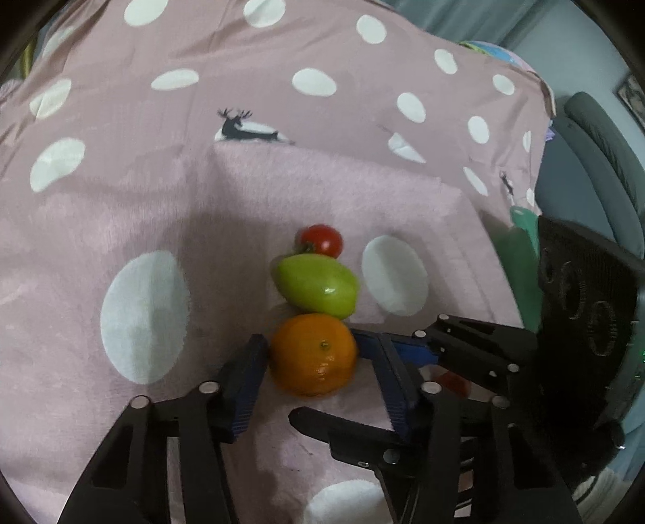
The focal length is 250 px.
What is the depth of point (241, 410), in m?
0.074
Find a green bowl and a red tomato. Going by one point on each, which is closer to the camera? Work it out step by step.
Green bowl: pixel (522, 229), depth: about 20.5 cm
Red tomato: pixel (320, 240), depth: about 15.6 cm
Compare the depths: 15.6 < 20.5
Answer: red tomato
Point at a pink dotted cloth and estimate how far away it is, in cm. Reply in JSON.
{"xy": [281, 181], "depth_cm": 17.1}
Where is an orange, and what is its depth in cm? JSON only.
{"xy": [313, 355], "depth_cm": 10.5}
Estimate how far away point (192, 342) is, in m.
0.097
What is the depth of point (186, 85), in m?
0.213
